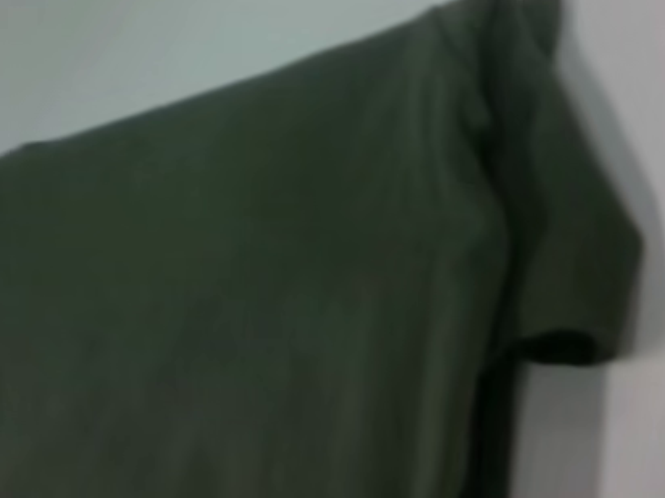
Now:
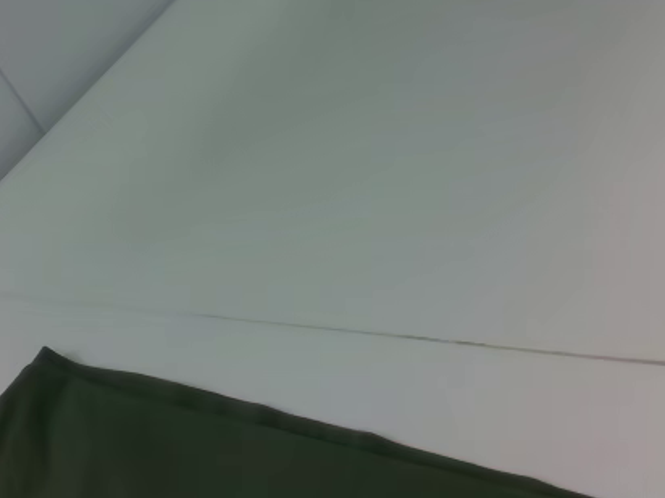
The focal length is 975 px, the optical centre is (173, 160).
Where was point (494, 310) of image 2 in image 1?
[106, 8]
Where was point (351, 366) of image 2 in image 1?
[2, 108]
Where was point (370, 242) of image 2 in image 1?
[6, 4]
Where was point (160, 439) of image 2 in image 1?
out of view
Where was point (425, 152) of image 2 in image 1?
out of view
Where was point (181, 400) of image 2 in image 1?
out of view
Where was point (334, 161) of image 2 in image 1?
out of view
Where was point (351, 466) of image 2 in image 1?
[10, 182]
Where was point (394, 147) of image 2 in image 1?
out of view
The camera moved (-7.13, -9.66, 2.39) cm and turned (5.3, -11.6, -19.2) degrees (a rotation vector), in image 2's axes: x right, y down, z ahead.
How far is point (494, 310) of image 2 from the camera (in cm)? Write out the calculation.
Same point in image 1: (106, 8)
Lens distortion: small
With the camera's turn undone = (106, 8) rotated by (-5.3, 11.6, 19.2) degrees = (339, 116)
Shift in y = 116 − 310 = -194 px
Pixels from centre = 116 − 160 = -44 px
Depth = (focal length × move down − pixels from centre × move ahead) ÷ shift = (975 × (-9.66) − (-44) × 2.39) ÷ (-194) = (-9418.5 − (-105.16)) ÷ (-194) = -9313.34 ÷ (-194) = 48.0 cm
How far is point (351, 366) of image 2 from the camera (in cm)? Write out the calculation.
Same point in image 1: (2, 108)
Lens distortion: small
With the camera's turn undone = (2, 108) rotated by (-5.3, 11.6, 19.2) degrees = (209, 177)
Shift in y = 177 − 366 = -189 px
Pixels from centre = 177 − 160 = 17 px
Depth = (focal length × move down − pixels from centre × move ahead) ÷ shift = (975 × (-9.66) − 17 × 2.39) ÷ (-189) = (-9418.5 − 40.63) ÷ (-189) = -9459.13 ÷ (-189) = 50.0 cm
